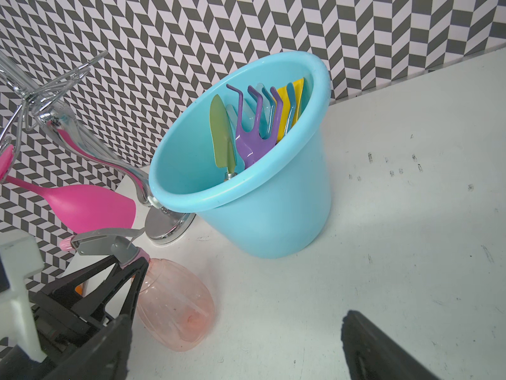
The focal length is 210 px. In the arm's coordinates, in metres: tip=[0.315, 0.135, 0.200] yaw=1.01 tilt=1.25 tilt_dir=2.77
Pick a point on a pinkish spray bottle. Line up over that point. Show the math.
Pinkish spray bottle: at (178, 309)
Where the gripper would land: (319, 370)
Gap right in the picture ≈ -0.141 m
Gap up in the picture ≈ 0.057 m
Picture right, in the arm's axes = (cos(yaw), sin(yaw)) = (cos(1.01), sin(1.01)) = (0.532, 0.847)
Picture up, in the arm's axes = (-sin(yaw), cos(yaw)) = (-0.847, 0.532)
Move = gap right · picture right + gap up · picture up = -0.141 · (0.532, 0.847) + 0.057 · (-0.847, 0.532) = (-0.123, -0.089) m
Goal = tip + move = (0.315, 0.135) + (-0.123, -0.089) = (0.192, 0.046) m
Length of the move = √((-0.123)² + (-0.089)²) = 0.152 m
Lined up already (within 0.02 m)? 0.152 ≥ 0.02, so no
